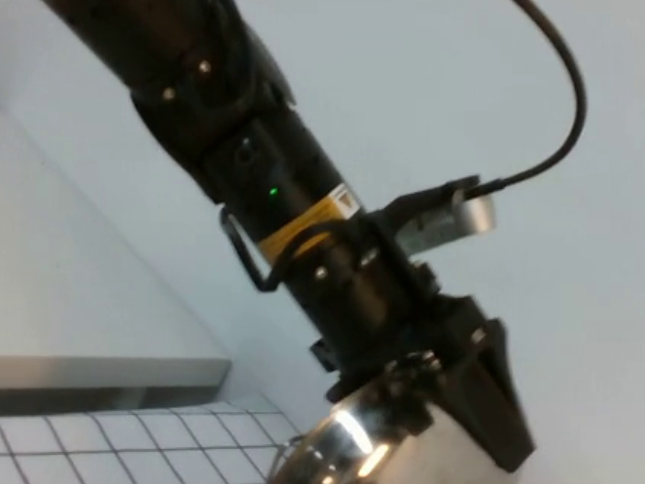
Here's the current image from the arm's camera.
Taking 8.4 inches as the threshold, is the surface at [112, 14] beyond it from the camera? Return a boolean.
True

For this image, determine the depth of the surface at [180, 263]. Measure in inches.
38.6

The surface at [333, 391] is how far from the camera (inches)?
17.4

